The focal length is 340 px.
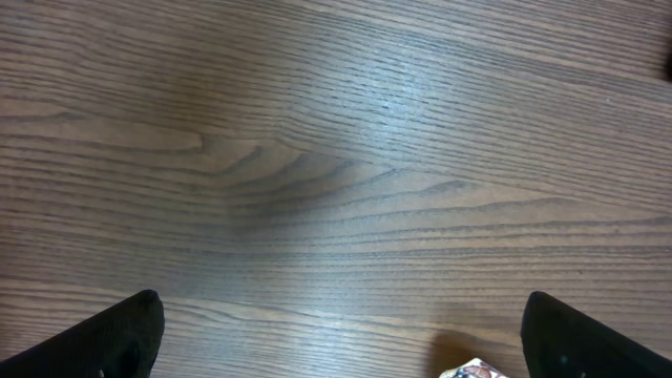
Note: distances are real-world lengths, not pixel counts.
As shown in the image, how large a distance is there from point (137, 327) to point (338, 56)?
192mm

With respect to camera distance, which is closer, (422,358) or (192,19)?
(192,19)

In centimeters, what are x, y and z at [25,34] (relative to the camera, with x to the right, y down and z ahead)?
(-18.5, -9.3, 20.1)

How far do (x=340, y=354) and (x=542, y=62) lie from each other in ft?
0.88

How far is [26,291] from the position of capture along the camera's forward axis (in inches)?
9.49

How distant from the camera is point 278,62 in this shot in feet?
0.72

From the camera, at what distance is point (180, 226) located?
24.0 cm

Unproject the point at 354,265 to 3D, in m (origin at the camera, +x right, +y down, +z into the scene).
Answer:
(0.013, 0.057, 0.261)

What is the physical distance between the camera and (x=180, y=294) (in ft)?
0.83

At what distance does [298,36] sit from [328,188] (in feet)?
0.34

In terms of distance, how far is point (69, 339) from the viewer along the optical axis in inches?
2.48

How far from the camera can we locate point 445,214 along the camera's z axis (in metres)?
0.26

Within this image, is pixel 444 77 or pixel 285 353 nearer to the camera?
pixel 444 77

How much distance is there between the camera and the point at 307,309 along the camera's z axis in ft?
0.88

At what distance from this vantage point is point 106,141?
0.22 metres

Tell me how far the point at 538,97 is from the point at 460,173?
7.6 centimetres

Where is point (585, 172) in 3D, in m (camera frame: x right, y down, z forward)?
(0.191, -0.013, 0.260)

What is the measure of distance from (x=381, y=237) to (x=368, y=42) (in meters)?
0.14

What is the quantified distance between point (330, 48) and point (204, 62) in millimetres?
80

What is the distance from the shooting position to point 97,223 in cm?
23.4

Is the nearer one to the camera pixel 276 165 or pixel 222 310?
pixel 276 165
